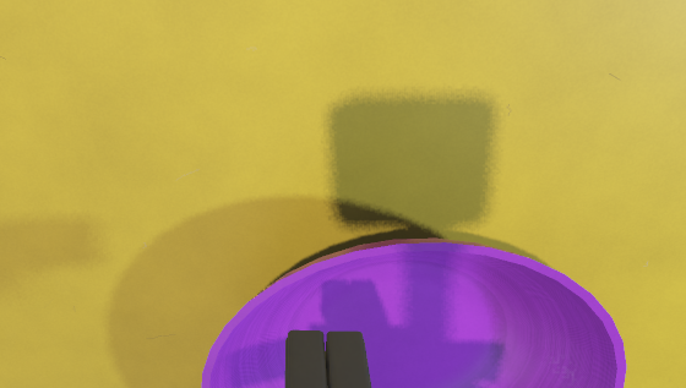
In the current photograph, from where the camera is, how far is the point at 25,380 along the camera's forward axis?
0.236 m

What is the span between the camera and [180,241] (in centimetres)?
20.0

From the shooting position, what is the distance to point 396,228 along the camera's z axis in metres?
0.202

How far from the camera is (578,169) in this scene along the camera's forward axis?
7.64 inches

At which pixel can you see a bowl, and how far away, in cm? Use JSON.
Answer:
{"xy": [437, 360], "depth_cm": 23.6}

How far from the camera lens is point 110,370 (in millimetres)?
236

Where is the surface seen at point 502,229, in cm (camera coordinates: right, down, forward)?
(5.7, 1.3, 20.6)

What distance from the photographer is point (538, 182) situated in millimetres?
196

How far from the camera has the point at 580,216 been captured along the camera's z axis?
205 millimetres

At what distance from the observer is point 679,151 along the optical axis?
193 mm

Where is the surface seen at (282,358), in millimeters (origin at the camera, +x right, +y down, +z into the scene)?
(-26, 69, 226)
